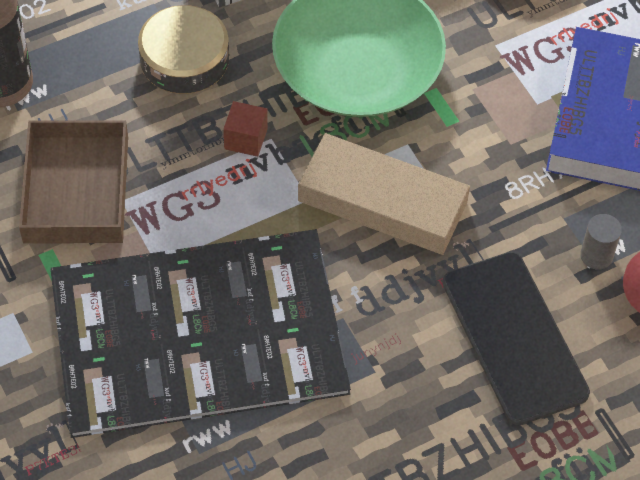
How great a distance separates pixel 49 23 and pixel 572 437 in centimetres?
64.5

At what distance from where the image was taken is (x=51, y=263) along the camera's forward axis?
5.097 feet

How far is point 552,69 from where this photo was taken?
1675 millimetres

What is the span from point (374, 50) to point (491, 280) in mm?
275

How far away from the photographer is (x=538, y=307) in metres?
1.53

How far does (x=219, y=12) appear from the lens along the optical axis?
5.594ft

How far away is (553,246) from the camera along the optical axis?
1571mm

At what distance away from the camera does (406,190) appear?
5.135 ft

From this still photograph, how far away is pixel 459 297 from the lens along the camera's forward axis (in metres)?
1.53

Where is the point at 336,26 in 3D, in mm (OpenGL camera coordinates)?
(16, 206, -1689)

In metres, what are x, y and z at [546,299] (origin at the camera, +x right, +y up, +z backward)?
(0.200, -0.052, -1.542)

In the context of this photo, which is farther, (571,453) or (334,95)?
(334,95)

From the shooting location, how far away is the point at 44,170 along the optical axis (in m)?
1.60

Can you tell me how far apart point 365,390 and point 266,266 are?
145 mm

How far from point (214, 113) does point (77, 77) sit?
0.451 ft

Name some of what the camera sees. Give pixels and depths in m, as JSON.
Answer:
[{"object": "phone", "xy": [515, 338], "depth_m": 1.512}, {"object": "can", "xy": [183, 49], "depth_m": 1.637}]

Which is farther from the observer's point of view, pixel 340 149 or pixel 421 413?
pixel 340 149

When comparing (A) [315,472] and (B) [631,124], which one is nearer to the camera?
(A) [315,472]
